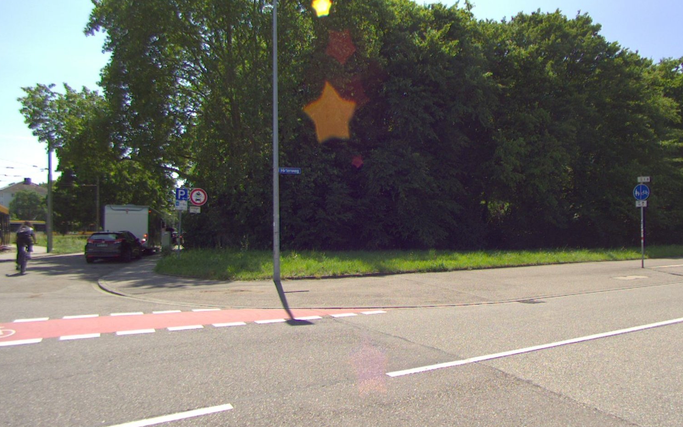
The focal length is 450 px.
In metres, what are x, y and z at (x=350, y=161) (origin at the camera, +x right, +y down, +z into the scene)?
(0.57, -2.92, 26.30)

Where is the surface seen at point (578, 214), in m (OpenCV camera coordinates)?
(17.76, 0.05, 32.79)

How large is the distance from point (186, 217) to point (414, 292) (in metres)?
21.1

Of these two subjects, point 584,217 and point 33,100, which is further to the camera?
point 584,217

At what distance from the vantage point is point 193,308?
8.81 metres

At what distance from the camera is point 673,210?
1339 inches

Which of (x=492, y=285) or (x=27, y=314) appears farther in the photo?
(x=492, y=285)

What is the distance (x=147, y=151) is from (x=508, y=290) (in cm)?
2265

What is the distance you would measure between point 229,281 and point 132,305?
3.03 meters

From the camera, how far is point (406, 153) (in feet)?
81.0

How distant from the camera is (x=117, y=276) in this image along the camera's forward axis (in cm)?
1357

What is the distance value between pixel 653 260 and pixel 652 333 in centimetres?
1462

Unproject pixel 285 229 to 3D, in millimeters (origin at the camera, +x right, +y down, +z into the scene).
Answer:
(-3162, 883, 25850)

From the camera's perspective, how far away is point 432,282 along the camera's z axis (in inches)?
466

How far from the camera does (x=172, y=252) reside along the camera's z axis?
17.9m

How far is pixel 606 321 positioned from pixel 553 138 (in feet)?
71.1

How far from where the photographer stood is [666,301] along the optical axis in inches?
353

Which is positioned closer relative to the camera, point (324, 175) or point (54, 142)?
point (324, 175)

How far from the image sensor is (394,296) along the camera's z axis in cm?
1008

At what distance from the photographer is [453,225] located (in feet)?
88.6

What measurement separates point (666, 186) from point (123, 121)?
40112 mm

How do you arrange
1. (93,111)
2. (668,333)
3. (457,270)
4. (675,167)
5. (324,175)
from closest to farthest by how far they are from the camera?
(668,333) < (457,270) < (324,175) < (93,111) < (675,167)

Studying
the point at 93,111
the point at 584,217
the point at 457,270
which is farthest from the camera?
the point at 584,217
